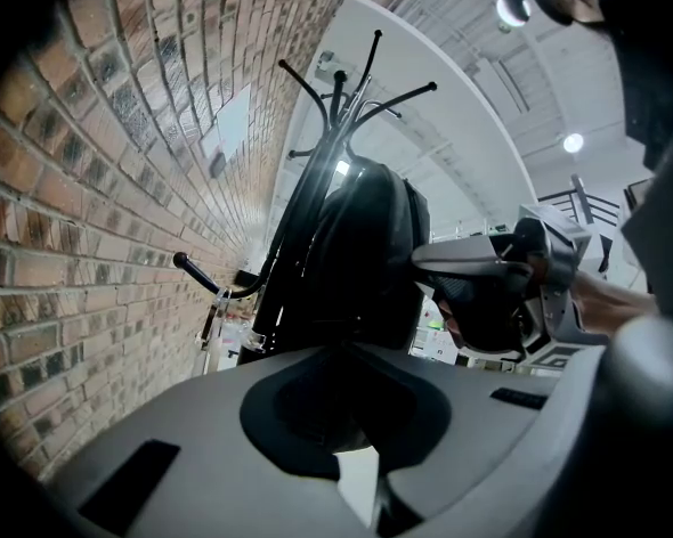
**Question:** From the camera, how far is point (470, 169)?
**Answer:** Point (470, 169) sits about 1.55 m away.

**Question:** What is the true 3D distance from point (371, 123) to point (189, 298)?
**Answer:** It's about 2.20 m.

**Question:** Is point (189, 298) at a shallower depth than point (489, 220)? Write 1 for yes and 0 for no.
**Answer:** 1

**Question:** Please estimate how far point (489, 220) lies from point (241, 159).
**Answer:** Looks like 3.34 m.

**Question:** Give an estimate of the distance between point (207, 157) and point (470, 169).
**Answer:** approx 2.45 m

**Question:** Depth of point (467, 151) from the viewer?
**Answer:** 1.35 m.

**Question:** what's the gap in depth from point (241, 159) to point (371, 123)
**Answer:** Just about 0.70 m.

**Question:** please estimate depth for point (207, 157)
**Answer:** Looks like 0.45 m.

